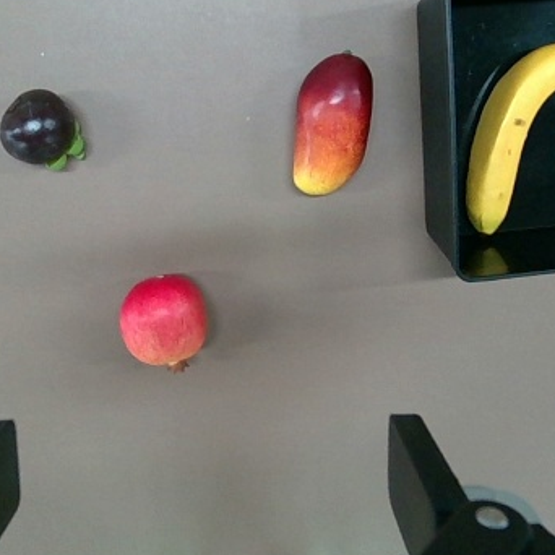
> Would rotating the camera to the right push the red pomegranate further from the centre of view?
yes
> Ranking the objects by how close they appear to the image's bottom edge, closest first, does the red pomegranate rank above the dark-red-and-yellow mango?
yes
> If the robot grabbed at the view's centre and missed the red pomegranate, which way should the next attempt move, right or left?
left
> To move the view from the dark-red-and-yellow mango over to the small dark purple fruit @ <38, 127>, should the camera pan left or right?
left
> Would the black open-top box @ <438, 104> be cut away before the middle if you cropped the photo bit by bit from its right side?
yes
